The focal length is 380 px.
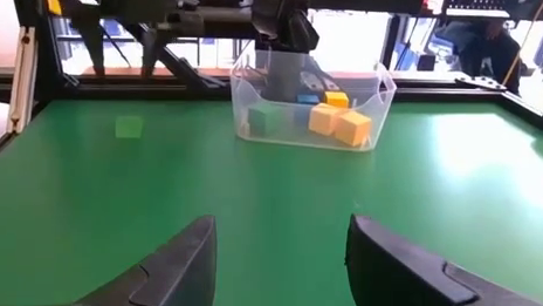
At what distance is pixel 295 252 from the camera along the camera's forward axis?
315mm

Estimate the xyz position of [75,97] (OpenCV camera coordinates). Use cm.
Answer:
(-29.9, -8.4, 56.5)

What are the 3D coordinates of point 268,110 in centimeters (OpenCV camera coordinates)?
(-0.4, -5.1, 46.8)

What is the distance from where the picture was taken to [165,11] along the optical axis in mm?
432

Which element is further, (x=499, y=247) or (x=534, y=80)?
(x=534, y=80)

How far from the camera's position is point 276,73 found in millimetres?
583

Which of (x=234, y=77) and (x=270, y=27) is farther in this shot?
(x=270, y=27)

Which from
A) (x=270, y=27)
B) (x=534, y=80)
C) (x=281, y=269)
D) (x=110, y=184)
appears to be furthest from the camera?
(x=534, y=80)

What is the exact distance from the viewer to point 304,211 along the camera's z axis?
14.37 inches

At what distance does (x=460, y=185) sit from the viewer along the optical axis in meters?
0.43

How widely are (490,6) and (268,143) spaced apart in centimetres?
214.8

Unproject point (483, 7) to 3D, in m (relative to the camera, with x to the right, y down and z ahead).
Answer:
(1.126, -0.772, 2.117)

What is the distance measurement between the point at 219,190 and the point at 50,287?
173 mm

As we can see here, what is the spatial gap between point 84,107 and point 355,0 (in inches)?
27.61

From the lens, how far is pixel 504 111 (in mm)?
643

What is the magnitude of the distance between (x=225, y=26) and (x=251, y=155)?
0.52 m

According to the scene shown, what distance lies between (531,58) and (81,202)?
3880 millimetres

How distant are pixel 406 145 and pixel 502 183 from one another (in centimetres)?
11.5

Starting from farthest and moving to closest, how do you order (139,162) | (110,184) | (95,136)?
(95,136)
(139,162)
(110,184)

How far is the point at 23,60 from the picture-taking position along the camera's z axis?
493 millimetres

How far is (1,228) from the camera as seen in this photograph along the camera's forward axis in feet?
1.01

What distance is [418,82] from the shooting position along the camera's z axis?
0.70 meters
